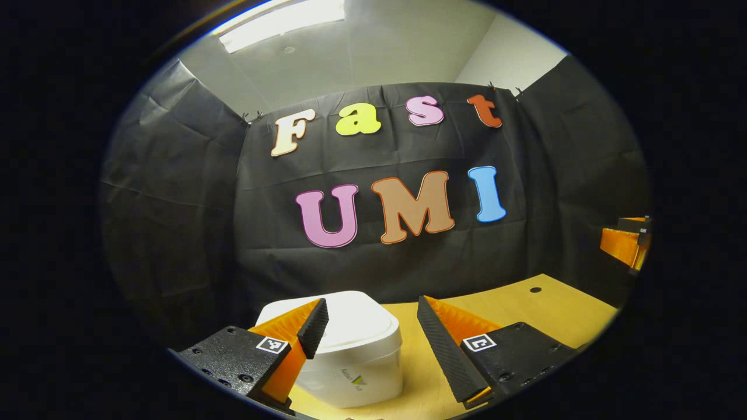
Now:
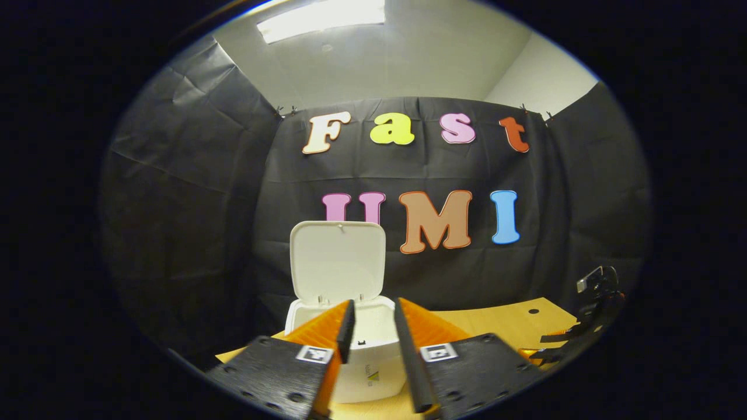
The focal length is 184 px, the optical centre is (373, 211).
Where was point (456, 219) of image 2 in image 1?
[435, 201]
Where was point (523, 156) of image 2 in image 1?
[497, 130]
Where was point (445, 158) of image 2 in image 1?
[415, 142]
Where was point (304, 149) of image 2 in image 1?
[273, 152]
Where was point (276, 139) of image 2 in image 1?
[244, 145]
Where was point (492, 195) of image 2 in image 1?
[470, 172]
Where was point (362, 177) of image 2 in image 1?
[332, 171]
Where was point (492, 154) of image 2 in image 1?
[463, 132]
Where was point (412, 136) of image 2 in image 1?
[378, 124]
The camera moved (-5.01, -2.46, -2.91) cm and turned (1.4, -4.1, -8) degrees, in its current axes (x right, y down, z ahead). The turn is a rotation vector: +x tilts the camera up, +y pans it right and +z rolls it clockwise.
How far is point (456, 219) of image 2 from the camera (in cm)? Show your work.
In image 1: (435, 201)
Lens distortion: small
Corrected for the turn = (435, 201) rotated by (-1.4, 4.1, 8) degrees = (450, 215)
Shift in x = 450 - 456 = -6 px, too small to triangulate
Estimated depth ~ 76.2 cm
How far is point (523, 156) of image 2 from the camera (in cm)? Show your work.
In image 1: (497, 130)
Lens distortion: too large to triangulate
Estimated depth ~ 73.2 cm
